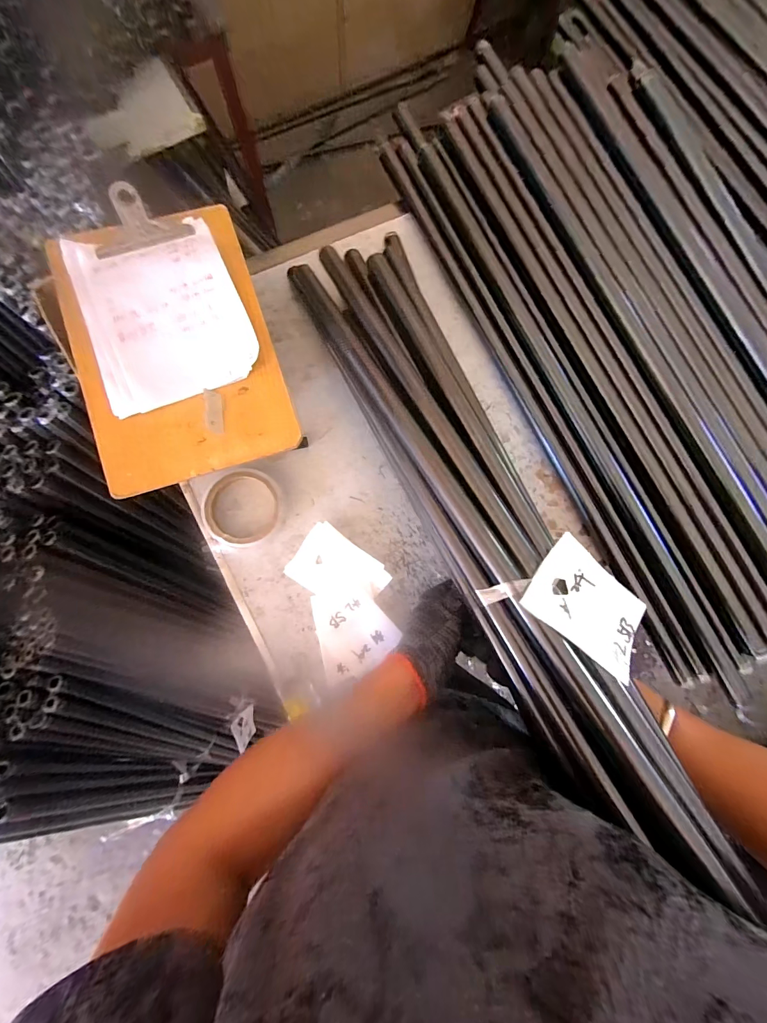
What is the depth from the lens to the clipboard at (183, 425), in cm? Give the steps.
Opposite edges: (166, 217), (237, 466)
True size across the view: about 26.5 cm
Size in the image = sqrt((237 - 166)^2 + (466 - 217)^2) = 259 px
Focal length: about 380 px
Depth = focal length * true size / size in the image = 380 * 26.5 / 259 = 38.9 cm
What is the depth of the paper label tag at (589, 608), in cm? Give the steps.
Opposite edges: (520, 597), (630, 682)
True size across the view: about 11.3 cm
Size in the image = sqrt((630 - 520)^2 + (682 - 597)^2) = 139 px
Depth = focal length * true size / size in the image = 380 * 11.3 / 139 = 30.9 cm
